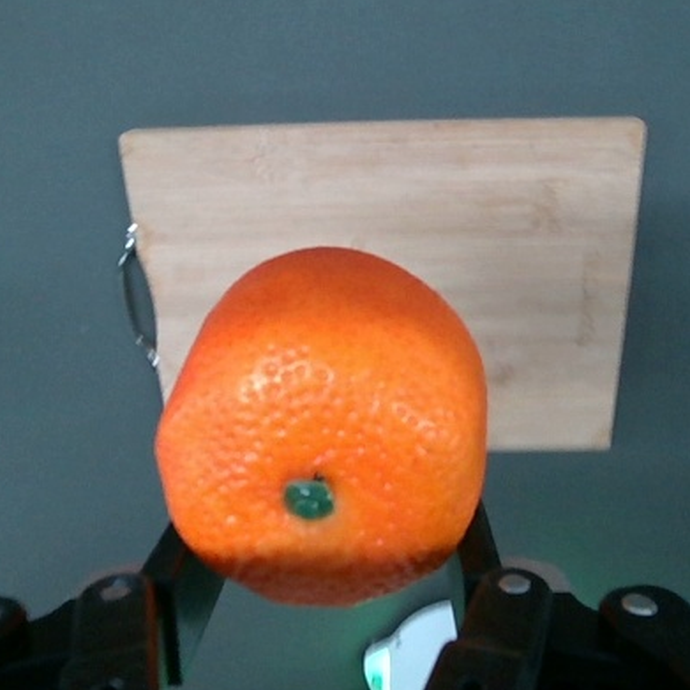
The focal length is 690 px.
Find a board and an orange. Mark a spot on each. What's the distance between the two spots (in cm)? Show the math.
Board: at (390, 193), depth ≈ 43.9 cm
Orange: at (325, 422), depth ≈ 11.7 cm
Offset across the image ≈ 9.0 cm
Depth offset = 43.9 − 11.7 = 32.2 cm
Total distance = √(offset across the image² + depth offset²) = √(9.0² + 32.2²) = 33.4 cm
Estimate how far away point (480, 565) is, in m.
0.12
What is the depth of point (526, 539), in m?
0.56
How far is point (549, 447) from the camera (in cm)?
50.8
